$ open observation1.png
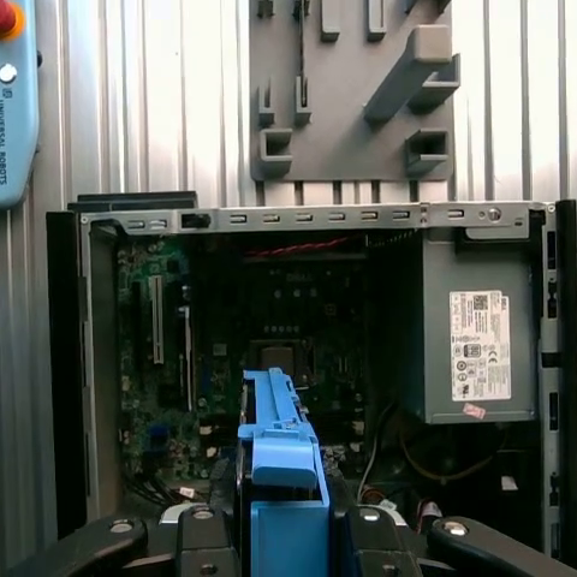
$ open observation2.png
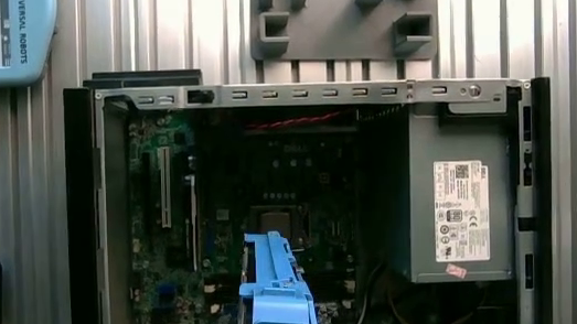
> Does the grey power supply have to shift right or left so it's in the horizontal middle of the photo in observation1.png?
left
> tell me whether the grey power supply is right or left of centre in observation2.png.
right
